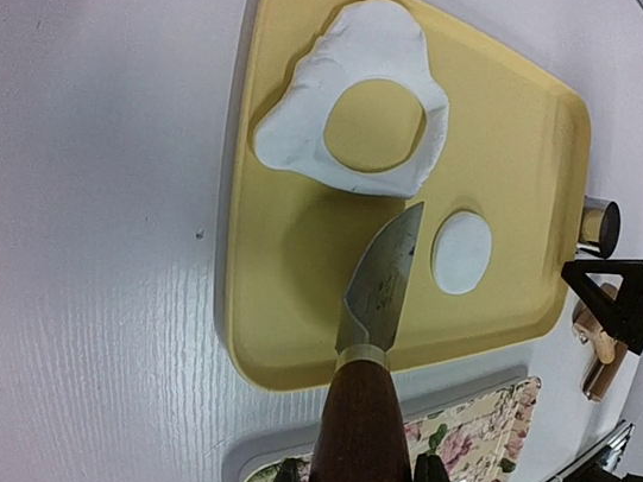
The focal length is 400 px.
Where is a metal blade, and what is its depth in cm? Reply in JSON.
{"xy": [384, 280], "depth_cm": 16.3}
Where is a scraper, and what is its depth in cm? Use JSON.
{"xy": [357, 423], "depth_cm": 9.4}
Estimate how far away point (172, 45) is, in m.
0.144
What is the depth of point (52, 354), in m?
0.144
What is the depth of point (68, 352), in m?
0.148
